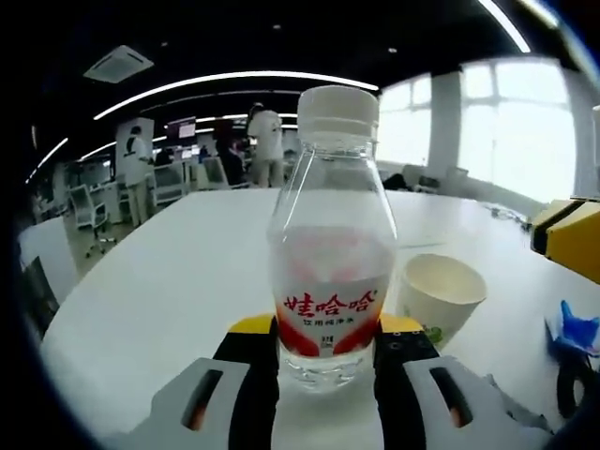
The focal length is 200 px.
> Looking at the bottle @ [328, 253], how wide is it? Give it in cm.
4.9
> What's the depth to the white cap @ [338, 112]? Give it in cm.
6.0
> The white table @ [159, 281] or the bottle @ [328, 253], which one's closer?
bottle
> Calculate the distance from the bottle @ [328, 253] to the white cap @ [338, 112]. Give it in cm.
4.9
